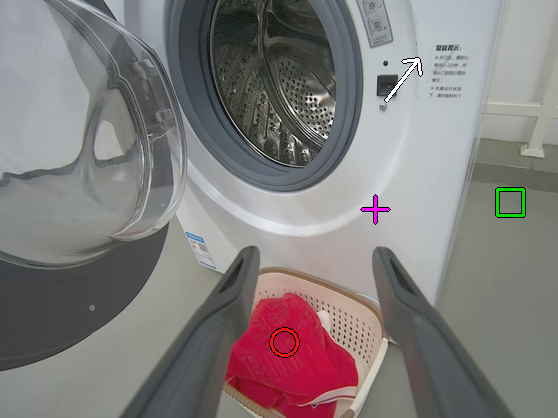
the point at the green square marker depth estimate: 861 mm
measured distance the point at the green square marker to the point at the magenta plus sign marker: 786 mm
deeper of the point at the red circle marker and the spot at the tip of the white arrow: the point at the red circle marker
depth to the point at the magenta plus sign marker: 379 mm
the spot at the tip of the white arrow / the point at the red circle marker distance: 428 mm
